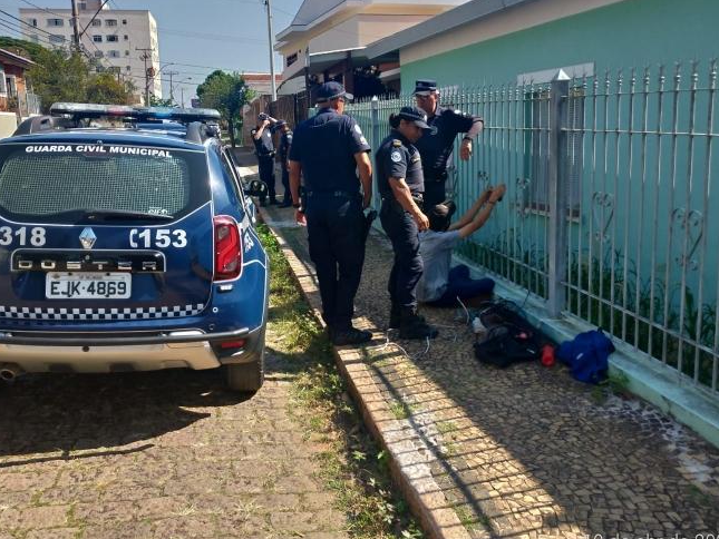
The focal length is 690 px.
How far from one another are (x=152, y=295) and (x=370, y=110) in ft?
20.9

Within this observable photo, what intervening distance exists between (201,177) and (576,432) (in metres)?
2.49

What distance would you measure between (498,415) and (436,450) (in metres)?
0.55

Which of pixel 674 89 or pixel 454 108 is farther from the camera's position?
pixel 454 108

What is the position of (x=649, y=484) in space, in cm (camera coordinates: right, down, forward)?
(130, 97, 317)

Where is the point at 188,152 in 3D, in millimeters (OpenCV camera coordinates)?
(-994, -685, 3949)

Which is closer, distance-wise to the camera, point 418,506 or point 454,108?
point 418,506

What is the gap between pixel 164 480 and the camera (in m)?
3.46

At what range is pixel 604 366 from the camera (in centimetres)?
425

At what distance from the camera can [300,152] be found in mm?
5015

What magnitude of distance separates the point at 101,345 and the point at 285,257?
4996 mm

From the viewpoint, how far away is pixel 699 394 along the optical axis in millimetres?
3743

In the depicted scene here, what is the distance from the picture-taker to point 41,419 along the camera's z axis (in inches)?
161

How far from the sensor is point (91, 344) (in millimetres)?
3564

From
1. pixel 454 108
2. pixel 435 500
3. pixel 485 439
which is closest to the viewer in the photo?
pixel 435 500

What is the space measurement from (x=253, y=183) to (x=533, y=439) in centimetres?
342

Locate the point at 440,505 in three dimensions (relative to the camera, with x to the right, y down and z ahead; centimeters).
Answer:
(36, 104, 306)

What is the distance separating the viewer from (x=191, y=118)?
6092mm

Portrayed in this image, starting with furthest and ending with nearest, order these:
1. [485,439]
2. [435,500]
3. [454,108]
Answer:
1. [454,108]
2. [485,439]
3. [435,500]

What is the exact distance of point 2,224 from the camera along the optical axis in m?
3.58

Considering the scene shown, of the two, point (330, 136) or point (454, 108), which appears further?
point (454, 108)

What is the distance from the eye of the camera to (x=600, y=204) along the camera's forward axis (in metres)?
4.47

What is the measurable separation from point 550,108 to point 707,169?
5.20 ft
